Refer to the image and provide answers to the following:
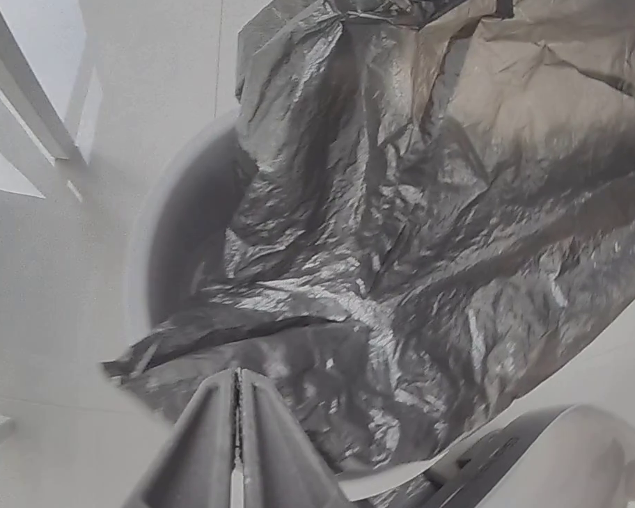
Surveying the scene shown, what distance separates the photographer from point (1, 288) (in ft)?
1.002

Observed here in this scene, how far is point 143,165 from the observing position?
387 mm

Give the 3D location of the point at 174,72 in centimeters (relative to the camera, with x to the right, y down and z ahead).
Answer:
(-18.6, -24.3, 41.8)

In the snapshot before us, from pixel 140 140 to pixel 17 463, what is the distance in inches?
16.12

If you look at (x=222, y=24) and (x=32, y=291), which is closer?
(x=32, y=291)

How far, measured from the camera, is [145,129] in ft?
1.289

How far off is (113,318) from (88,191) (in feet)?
0.500

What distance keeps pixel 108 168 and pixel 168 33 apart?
0.227m

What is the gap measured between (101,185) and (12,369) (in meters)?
0.238

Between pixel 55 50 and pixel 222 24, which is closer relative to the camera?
pixel 55 50

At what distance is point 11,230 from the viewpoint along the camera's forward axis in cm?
31.7

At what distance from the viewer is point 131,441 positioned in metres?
0.339

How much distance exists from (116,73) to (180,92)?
9.5 cm

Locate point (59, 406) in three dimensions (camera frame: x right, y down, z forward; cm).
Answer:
(-26.3, 17.8, 31.6)

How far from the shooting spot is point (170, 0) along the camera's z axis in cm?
43.1

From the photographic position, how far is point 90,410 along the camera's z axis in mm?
327

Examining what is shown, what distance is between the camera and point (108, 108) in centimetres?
37.8

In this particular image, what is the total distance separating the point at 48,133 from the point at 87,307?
7.69 inches

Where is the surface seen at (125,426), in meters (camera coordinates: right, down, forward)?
(-0.193, 0.195, 0.339)

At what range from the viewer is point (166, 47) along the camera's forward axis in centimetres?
41.8

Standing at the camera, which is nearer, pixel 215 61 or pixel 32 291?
pixel 32 291
